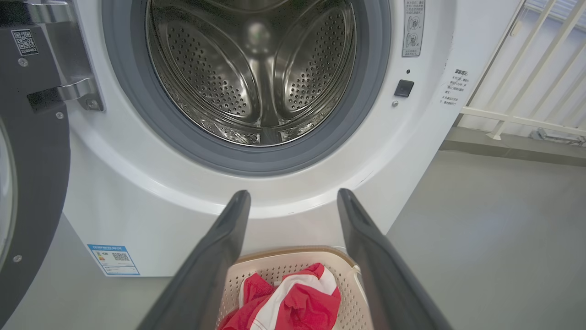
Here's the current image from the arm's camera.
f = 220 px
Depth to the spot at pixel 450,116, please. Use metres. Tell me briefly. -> The camera is separated from the spot at pixel 450,116 by 0.311 m.
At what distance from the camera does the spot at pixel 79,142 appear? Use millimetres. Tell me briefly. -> The spot at pixel 79,142 is at a depth of 284 mm.
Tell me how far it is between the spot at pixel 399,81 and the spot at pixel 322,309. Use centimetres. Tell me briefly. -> From the spot at pixel 399,81 to the spot at pixel 322,309 it is 38.1 cm.
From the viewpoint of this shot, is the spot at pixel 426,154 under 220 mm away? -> no
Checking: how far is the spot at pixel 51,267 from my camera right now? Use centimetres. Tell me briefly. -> The estimated depth of the spot at pixel 51,267 from the camera is 39.3 cm.
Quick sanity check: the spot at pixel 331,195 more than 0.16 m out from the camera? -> yes
